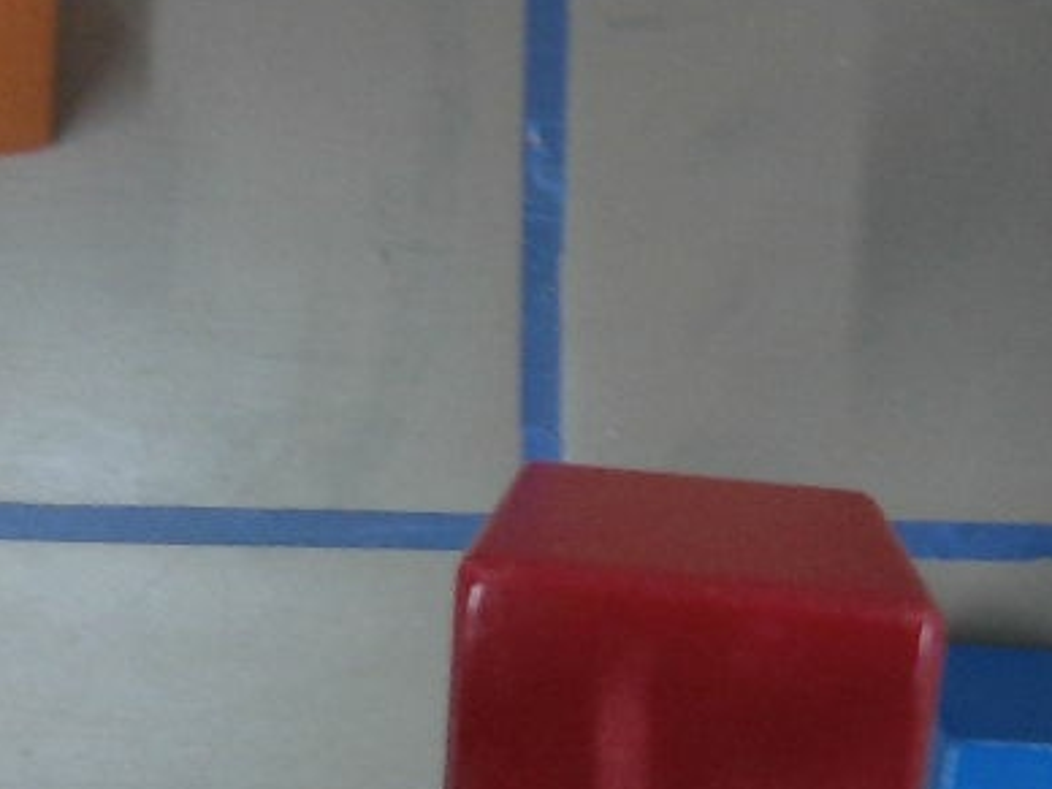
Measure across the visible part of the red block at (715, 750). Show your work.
Actual size ≈ 4.8 cm
Edges: (450, 719), (922, 775)
Apparent size = √((922 - 450)² + (775 - 719)²) = 475 px
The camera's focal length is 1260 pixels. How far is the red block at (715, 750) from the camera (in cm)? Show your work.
Depth = focal length · actual size / apparent size = 1260 · 4.8 / 475 = 12.7 cm
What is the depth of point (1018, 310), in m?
0.292
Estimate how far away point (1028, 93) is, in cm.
28.0
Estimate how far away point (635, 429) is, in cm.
30.2
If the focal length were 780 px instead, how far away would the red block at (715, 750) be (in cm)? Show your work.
Depth = focal length · actual size / apparent size = 780 · 4.8 / 475 = 7.9 cm
